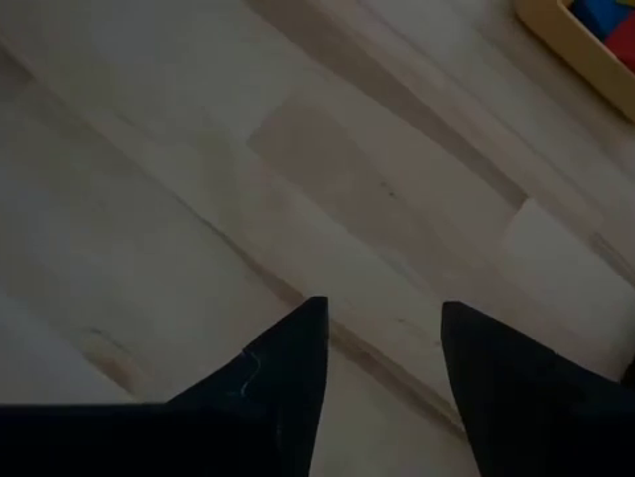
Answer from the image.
(1) Which direction, left or right, would the blue block located at column 599, row 21 travel in this view if relocated farther from the gripper on the same side?
Solution: right
(2) Was the camera aimed too far left to have the blue block located at column 599, row 21 centred?
Solution: yes
